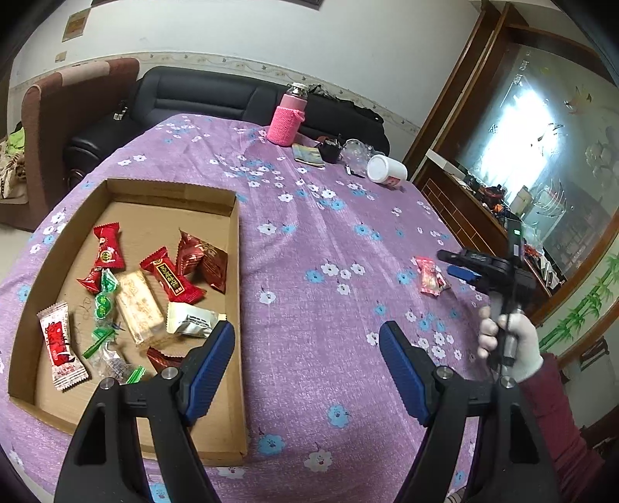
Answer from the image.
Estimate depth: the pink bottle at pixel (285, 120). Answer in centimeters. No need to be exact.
56 centimeters
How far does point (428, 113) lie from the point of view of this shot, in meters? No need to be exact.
1.58 meters
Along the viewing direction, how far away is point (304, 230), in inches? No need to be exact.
14 inches
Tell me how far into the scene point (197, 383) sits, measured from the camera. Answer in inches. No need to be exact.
3 inches
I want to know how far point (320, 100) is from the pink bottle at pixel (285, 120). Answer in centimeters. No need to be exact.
107 centimeters
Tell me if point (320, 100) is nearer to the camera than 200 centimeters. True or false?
true
